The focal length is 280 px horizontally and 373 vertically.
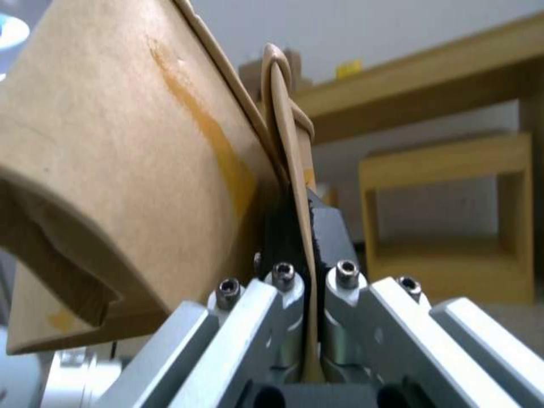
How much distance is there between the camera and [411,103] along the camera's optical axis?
1.320 meters

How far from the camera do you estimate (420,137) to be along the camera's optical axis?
153.4 cm

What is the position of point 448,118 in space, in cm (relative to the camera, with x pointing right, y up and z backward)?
(94.7, 35.1, -148.1)

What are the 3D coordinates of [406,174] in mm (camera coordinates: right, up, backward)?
(581, 100, -1199)

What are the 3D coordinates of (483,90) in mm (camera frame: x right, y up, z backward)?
(947, 387, -1233)

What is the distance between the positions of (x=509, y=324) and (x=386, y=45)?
116.7 centimetres

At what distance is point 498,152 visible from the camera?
1026 mm

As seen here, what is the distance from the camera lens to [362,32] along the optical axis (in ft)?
5.212

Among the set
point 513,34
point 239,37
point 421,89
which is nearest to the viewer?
point 513,34

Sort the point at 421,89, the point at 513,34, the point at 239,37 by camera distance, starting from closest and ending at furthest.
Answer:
the point at 513,34 → the point at 421,89 → the point at 239,37

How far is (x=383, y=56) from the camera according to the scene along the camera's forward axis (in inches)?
60.83

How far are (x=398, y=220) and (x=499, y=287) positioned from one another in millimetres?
646

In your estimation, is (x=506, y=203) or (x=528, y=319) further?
(x=506, y=203)

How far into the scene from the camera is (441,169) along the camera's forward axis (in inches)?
44.54

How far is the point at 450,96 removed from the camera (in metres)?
1.268

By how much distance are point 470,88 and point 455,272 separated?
0.617 metres

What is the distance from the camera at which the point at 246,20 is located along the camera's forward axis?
6.173 feet

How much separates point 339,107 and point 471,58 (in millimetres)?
495

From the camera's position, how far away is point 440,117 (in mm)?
1467

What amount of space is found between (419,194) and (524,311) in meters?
0.696

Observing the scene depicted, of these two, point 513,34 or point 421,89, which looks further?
point 421,89

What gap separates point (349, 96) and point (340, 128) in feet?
1.069
